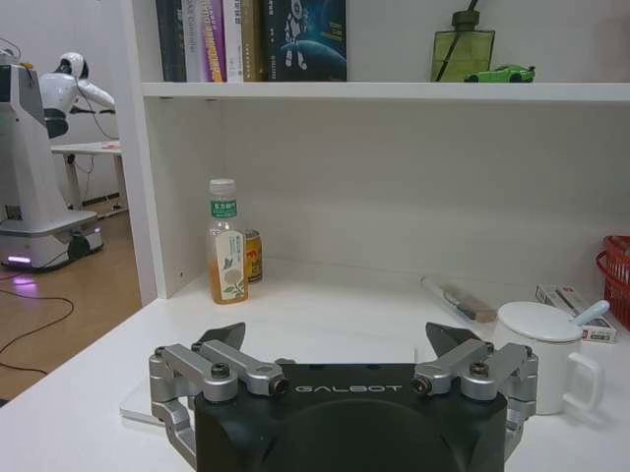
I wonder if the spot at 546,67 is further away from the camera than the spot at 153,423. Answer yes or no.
yes
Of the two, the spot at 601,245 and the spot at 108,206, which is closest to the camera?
the spot at 601,245
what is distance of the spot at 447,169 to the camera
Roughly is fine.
about 702 millimeters
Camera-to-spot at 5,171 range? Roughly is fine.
about 2389 millimeters
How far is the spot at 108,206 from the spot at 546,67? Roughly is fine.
about 4379 millimeters
